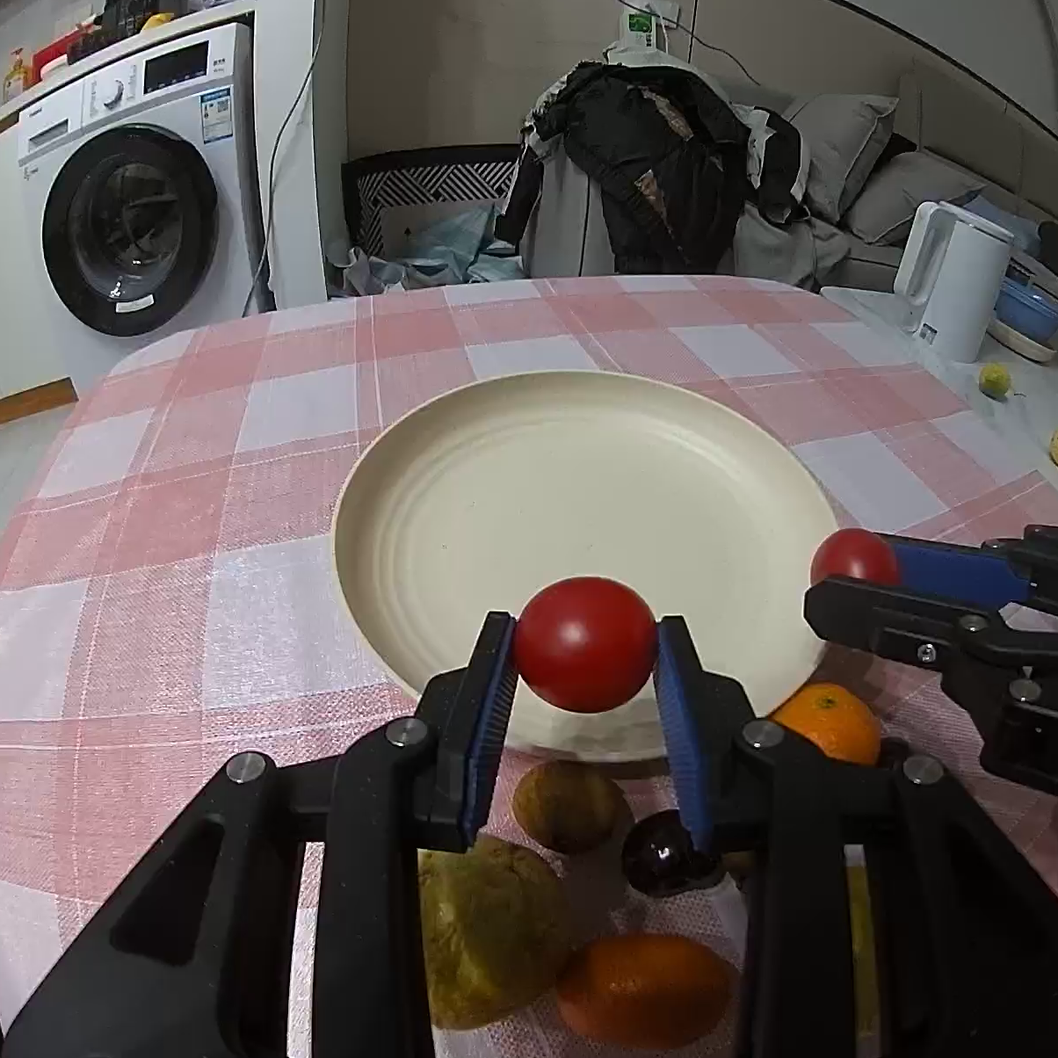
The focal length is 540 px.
The red tomato located at (587, 634) and the white kettle located at (952, 265): distance in centimetres?

The distance is about 78.8 centimeters.

Is it the white kettle or the round orange located at (826, 713) that's farther from the camera?

The white kettle sits farther back.

From this photo, how wide is the red tomato located at (587, 634) in centimetres?

About 2.9 centimeters, judging by the image.

How far is the washing machine from me, looking through this camera in centimetres?

Its depth is about 78.8 centimeters.

At what distance from the camera does the red tomato located at (587, 634) appear in centimetres?

10.3 centimeters.

